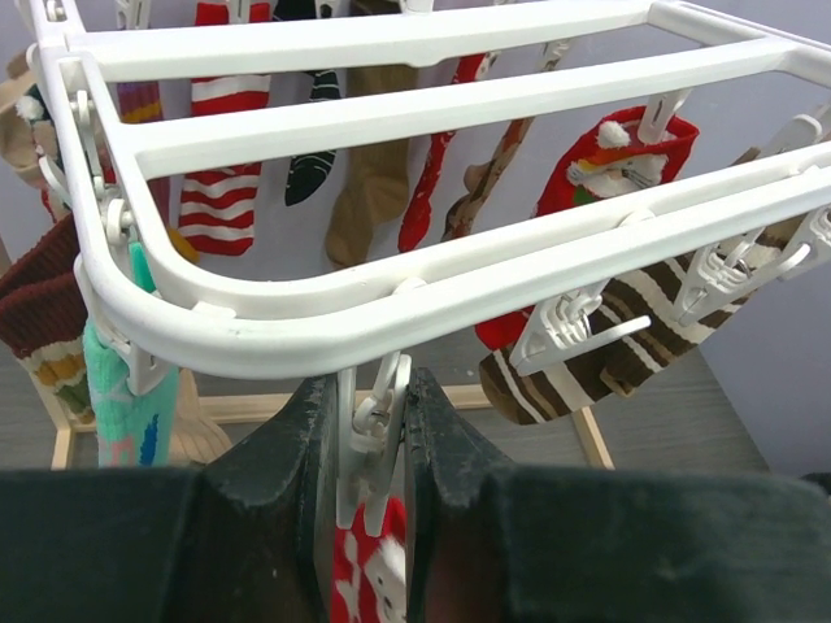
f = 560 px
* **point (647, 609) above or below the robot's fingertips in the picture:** below
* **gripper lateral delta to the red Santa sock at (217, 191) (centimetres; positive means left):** 13.9
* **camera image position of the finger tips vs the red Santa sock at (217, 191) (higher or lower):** lower
